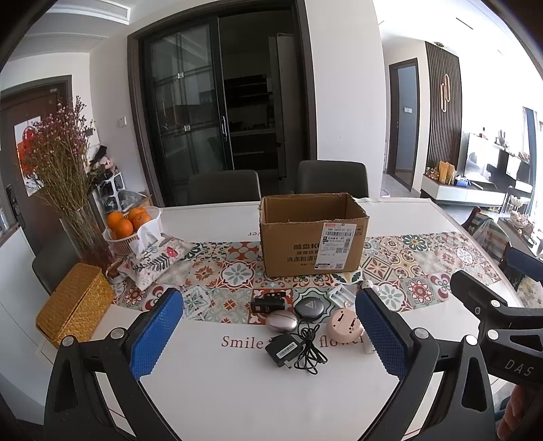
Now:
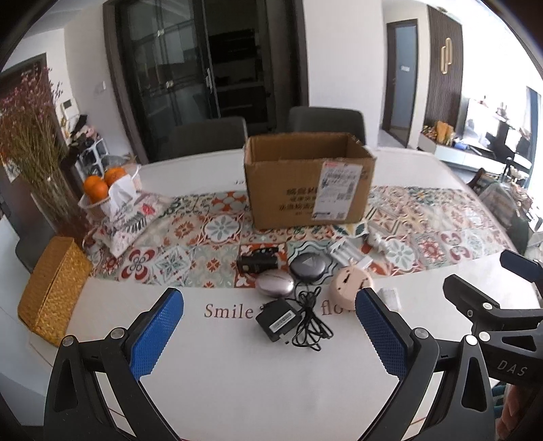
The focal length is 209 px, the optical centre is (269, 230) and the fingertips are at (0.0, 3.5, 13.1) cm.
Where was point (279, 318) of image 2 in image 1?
[284, 347]
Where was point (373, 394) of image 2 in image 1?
[361, 410]
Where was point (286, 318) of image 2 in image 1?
[290, 347]
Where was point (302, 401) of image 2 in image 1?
[301, 414]
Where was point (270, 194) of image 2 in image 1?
[280, 248]
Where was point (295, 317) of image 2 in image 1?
[297, 347]
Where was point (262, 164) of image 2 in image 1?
[274, 224]
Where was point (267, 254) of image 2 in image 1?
[276, 297]
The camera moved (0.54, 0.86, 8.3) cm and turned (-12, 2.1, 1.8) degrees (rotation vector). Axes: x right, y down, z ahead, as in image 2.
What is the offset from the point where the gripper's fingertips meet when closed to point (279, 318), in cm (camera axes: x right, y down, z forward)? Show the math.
Match in image 1: (284, 347)
Lens distortion: too large to triangulate
Estimated depth ≈ 27.3 cm
Right of the camera ≈ 1.4 cm
Down from the camera ≈ 12.2 cm
From the fingertips = (right, down, depth) - fingertips = (1.4, 12.2, 27.3) - (0.0, 3.5, 13.1) = (1.4, 8.7, 14.2) cm
Is that point where the fingertips would close? no
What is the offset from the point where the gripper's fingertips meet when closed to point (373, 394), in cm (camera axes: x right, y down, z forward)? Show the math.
Match in image 1: (361, 410)
Lens distortion: too large to triangulate
Estimated depth ≈ 19.8 cm
Right of the camera ≈ 14.7 cm
Down from the camera ≈ 23.0 cm
From the fingertips = (right, down, depth) - fingertips = (14.7, 23.0, 19.8) - (0.0, 3.5, 13.1) = (14.7, 19.5, 6.7) cm
Is that point where the fingertips would close? no
